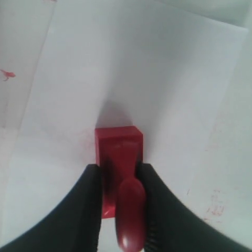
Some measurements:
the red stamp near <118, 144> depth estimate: 11.1 cm
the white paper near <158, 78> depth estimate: 13.0 cm
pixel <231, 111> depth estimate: 14.4 cm
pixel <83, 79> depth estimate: 12.2 cm
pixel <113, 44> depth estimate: 12.1 cm
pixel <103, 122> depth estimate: 12.9 cm
